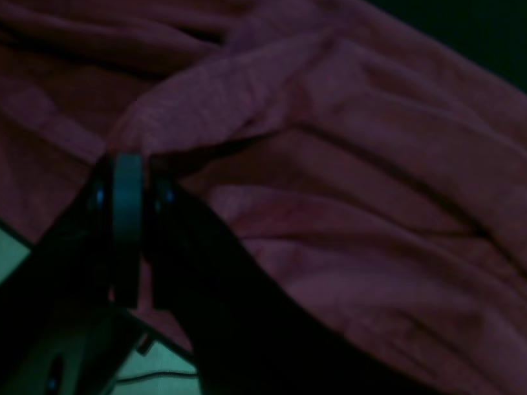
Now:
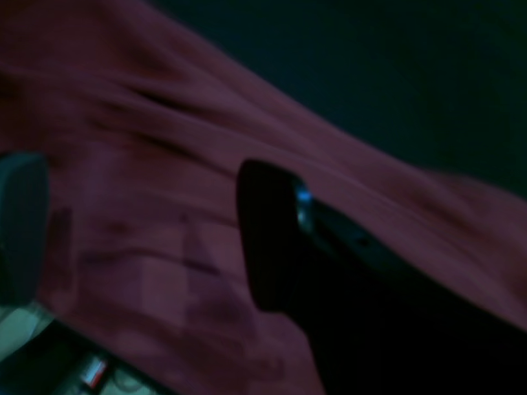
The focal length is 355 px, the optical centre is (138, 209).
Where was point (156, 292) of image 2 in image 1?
hidden
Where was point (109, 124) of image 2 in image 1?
[162, 73]
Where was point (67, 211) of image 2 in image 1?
hidden
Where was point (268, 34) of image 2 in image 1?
out of view
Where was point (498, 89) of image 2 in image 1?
out of view
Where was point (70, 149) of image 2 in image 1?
[115, 107]
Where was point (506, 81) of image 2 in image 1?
out of view
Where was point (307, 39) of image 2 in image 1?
out of view
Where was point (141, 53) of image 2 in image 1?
out of view
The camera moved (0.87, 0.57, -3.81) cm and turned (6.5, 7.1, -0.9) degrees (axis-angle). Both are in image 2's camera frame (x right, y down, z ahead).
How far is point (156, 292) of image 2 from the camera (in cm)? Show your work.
Match in image 1: hidden, so can't triangulate
Depth by eye ~ 21.9 cm
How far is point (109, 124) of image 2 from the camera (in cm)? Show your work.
Match in image 1: (162, 73)
Lens distortion: small
Without the rotation = (162, 73) rotated by (-6.5, -7.1, 0.9) degrees = (120, 118)
Shift in x = 120 - 109 = 11 px
Pixels from centre = 120 - 138 = -18 px
Depth = (focal length * move right - pixels from centre * move ahead) / shift = (355 * 0.87 - (-18) * (-3.81)) / 11 = (308.85 - 68.58) / 11 = 240.27 / 11 = 21.8 cm
